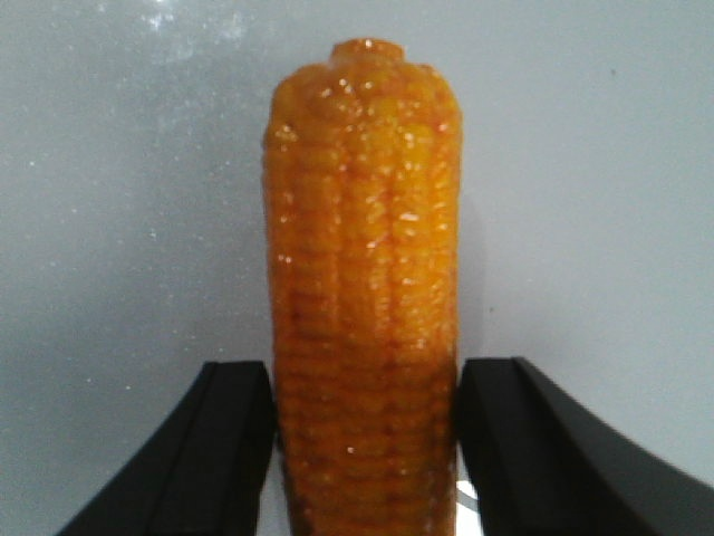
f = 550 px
Input: What's the camera's distance to the point at <100, 73>?
Options: 149 mm | 281 mm
Output: 149 mm
Input: The point at <39, 233> and the point at <633, 511>: distance?
Options: 144 mm | 232 mm
Output: 144 mm
Input: the point at <39, 233> vs the point at <539, 420>, which is further away
Options: the point at <539, 420> | the point at <39, 233>
Output: the point at <39, 233>
Input: Order the point at <485, 273> and the point at <633, 511> by distance to the camera: which is closest?
Options: the point at <633, 511> | the point at <485, 273>
Output: the point at <633, 511>
Input: Which one is closer to the lens, the point at <59, 324> or the point at <185, 510>, in this image?
Options: the point at <185, 510> | the point at <59, 324>
Output: the point at <185, 510>
